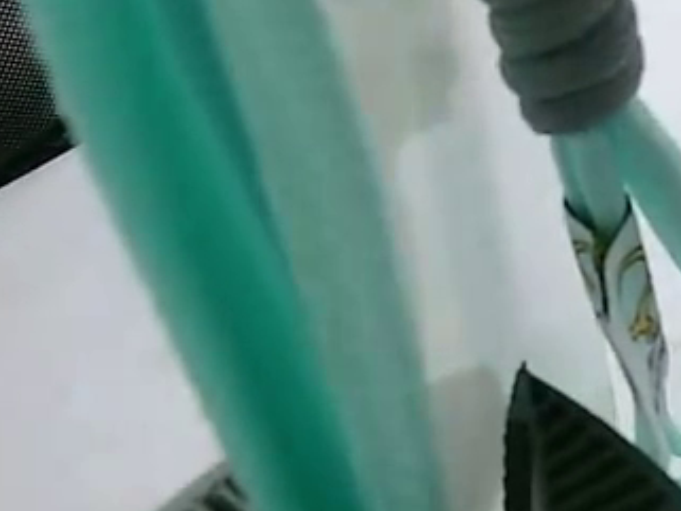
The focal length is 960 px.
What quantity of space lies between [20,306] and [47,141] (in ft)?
0.965

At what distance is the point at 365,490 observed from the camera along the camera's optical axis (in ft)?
0.315

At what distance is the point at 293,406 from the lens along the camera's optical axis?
0.091 metres

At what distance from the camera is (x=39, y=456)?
32.5 centimetres

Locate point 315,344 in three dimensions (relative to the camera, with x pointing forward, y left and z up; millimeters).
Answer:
(91, 2, -8)

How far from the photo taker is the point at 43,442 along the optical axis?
330 millimetres

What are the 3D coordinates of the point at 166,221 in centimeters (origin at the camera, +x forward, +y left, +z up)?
(8.4, 1.5, 0.3)

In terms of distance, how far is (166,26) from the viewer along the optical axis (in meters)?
0.079

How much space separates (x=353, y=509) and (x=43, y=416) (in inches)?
10.42

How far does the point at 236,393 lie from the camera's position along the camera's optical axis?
0.298ft

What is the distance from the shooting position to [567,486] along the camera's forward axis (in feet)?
0.369

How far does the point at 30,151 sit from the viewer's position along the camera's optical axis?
0.658 m

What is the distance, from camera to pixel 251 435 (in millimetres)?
93

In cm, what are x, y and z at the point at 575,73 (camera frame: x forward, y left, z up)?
(10.9, -2.7, 2.1)

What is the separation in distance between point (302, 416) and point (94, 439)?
24.5 centimetres
